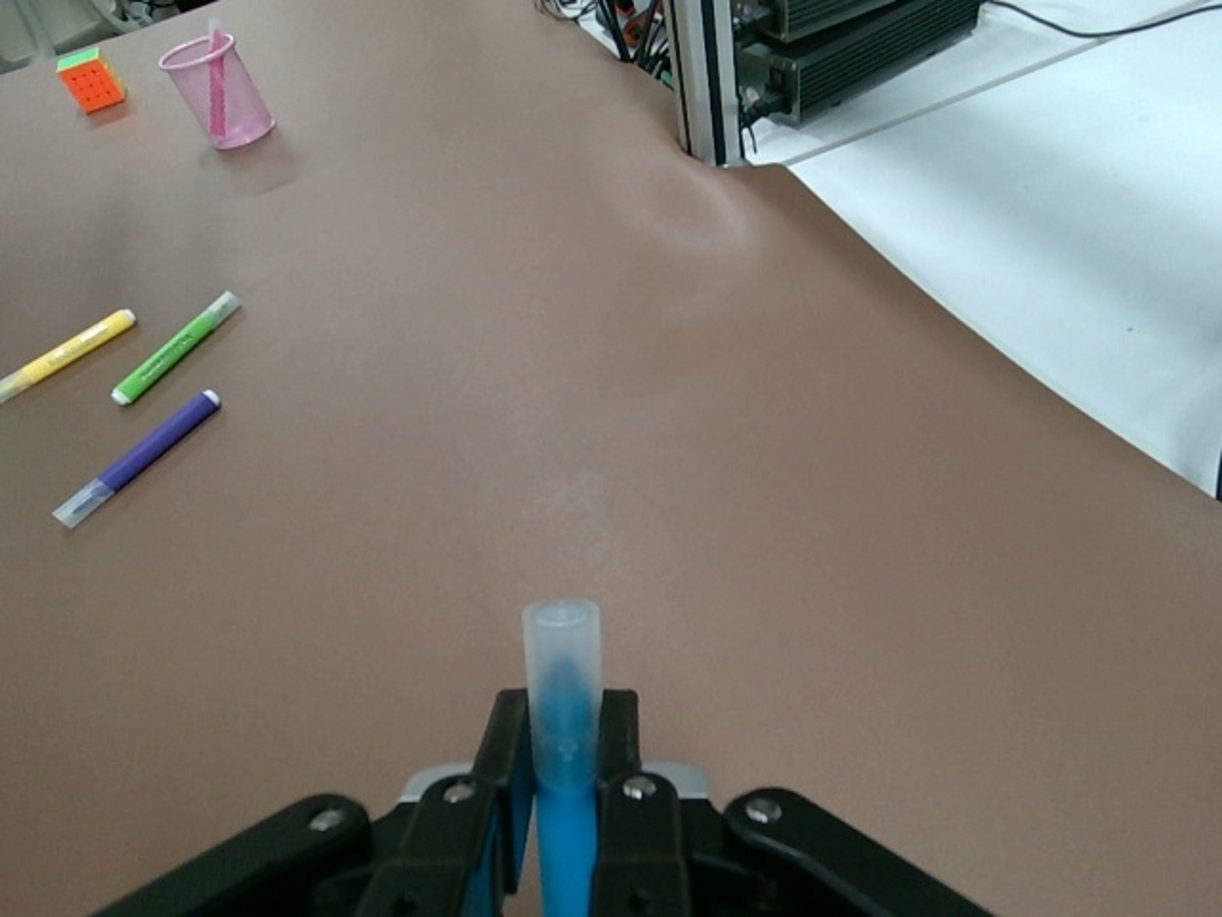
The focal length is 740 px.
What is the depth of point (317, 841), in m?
0.10
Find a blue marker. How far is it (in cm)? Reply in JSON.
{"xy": [205, 402], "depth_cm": 55.1}
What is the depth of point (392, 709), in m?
0.37
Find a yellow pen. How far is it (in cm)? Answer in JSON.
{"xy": [111, 325], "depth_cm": 64.7}
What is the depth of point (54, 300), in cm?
72.5
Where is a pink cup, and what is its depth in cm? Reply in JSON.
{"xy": [218, 90], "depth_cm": 84.9}
